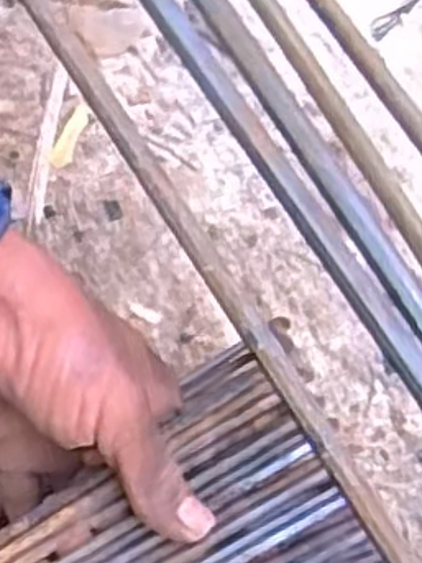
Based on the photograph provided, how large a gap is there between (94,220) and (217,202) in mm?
62

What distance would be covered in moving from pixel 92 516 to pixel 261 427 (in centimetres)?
7.1

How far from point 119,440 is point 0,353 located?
1.95 inches

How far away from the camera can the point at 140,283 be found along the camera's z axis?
0.502 meters

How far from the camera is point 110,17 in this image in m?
0.532

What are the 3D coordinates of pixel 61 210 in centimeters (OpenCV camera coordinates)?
(-7.5, -3.5, 51.3)

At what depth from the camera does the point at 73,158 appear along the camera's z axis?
0.521m

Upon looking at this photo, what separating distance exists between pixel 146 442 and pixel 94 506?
0.042 metres

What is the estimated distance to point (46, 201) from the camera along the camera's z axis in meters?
0.514

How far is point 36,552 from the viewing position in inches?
14.75

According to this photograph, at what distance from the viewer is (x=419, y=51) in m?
0.535

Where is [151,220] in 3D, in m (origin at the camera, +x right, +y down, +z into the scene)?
(-0.030, -0.030, 0.513)

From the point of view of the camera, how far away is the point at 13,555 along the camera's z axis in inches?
14.71

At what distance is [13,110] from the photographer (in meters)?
0.528

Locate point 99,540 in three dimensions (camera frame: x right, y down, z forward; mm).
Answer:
(-42, 97, 382)

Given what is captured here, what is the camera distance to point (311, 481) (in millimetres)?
389

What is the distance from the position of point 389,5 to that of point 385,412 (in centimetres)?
21.1
